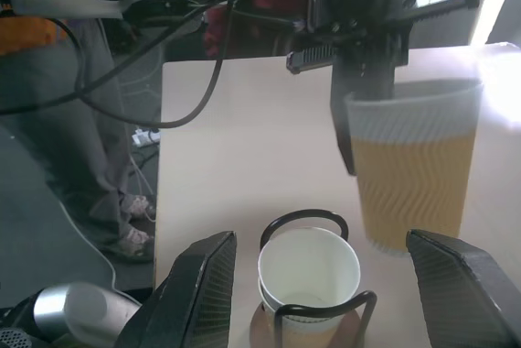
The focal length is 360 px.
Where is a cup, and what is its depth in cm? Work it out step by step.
Position in the image: (413, 140)
Edges: (357, 173), (471, 159)
Size in pixels = sqrt((471 - 357)^2 + (173 - 159)^2) = 115 px
Physical size ≈ 6.1 cm
Distance = focal length * physical size / size in pixels = 360 * 6.1 / 115 = 19.1 cm
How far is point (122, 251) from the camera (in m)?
1.186
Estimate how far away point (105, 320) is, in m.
0.466
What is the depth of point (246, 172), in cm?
47.9
